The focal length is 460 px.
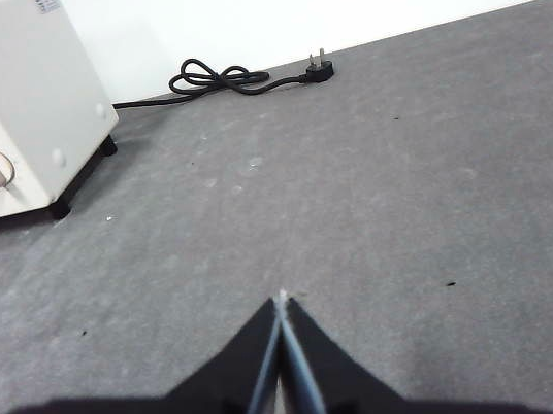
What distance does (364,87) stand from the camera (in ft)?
1.887

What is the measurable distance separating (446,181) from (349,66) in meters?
0.340

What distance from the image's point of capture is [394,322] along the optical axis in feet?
0.865

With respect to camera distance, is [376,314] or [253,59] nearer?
[376,314]

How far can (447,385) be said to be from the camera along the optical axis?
0.224m

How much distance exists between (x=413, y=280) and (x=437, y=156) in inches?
6.02

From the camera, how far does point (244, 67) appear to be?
75.2 centimetres

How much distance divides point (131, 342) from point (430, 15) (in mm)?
630

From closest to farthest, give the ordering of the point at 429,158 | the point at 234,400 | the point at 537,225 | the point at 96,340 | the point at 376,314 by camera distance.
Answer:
the point at 234,400 < the point at 376,314 < the point at 537,225 < the point at 96,340 < the point at 429,158

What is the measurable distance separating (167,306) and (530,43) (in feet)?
1.657

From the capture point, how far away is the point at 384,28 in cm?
71.1

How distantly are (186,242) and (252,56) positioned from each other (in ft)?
1.453

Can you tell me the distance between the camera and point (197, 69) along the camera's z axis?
0.735 meters

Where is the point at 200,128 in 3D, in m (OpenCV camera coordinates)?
(-0.098, -0.102, 0.606)

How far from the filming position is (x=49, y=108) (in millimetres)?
482

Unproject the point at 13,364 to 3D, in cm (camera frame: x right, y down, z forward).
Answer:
(-18.0, 10.8, 32.0)

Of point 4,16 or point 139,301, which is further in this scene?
point 4,16

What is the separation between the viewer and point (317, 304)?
0.957 feet

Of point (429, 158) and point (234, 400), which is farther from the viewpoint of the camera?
point (429, 158)

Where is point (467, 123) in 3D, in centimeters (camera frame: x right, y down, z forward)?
(17.7, -7.8, 43.1)

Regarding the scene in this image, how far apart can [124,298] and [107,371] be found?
2.70 inches

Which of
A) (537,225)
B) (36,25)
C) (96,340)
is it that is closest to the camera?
(537,225)

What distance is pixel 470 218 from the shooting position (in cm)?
32.1
